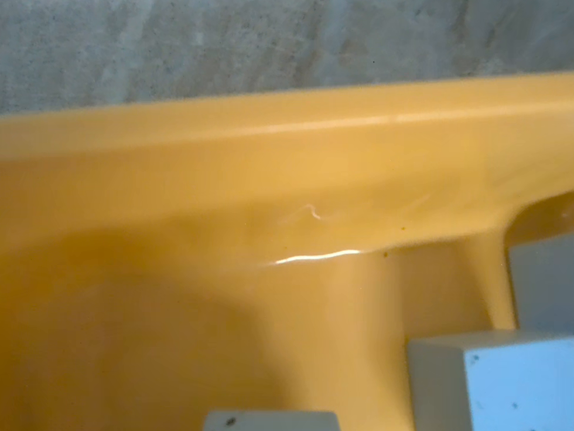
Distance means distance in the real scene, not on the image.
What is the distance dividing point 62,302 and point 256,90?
0.083 meters

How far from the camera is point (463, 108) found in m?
0.065

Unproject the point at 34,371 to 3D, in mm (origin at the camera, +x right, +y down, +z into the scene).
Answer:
(-69, 40, 100)

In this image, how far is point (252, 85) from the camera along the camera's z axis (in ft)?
0.431

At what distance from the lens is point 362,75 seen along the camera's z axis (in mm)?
138

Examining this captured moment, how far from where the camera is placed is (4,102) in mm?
118

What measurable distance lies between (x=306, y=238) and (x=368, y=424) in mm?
55

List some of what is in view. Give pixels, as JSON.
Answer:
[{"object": "yellow tray", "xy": [137, 152]}]

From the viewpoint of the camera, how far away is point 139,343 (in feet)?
0.350

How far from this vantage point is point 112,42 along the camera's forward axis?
0.416 feet

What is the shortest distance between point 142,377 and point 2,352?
1.39 inches

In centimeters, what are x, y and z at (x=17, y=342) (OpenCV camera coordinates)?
(-7.1, 3.1, 9.7)

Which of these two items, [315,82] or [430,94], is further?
[315,82]

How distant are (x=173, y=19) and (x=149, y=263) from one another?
7.4cm

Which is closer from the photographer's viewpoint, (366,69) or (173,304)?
(173,304)

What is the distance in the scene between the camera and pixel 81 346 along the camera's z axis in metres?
0.104

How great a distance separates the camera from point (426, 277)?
0.123 m

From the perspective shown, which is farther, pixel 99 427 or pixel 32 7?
pixel 32 7
